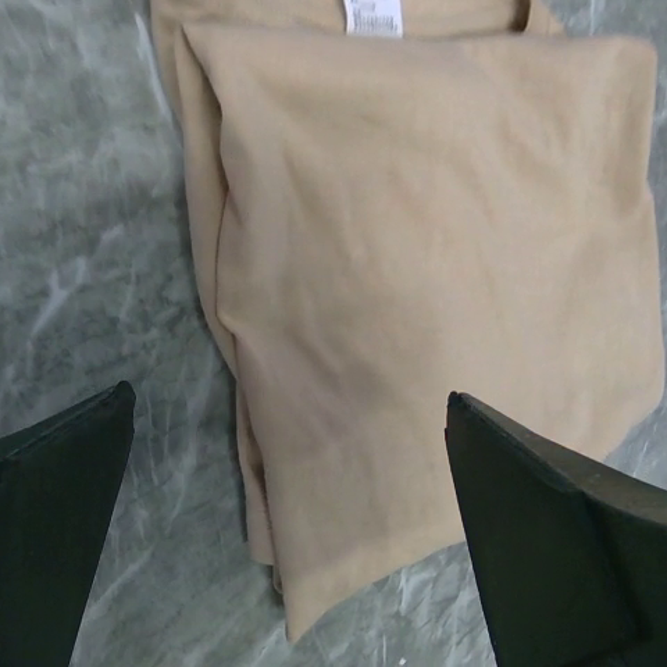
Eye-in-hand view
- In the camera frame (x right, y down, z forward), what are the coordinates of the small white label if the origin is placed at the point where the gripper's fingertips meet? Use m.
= [0.035, -0.143, 0.063]
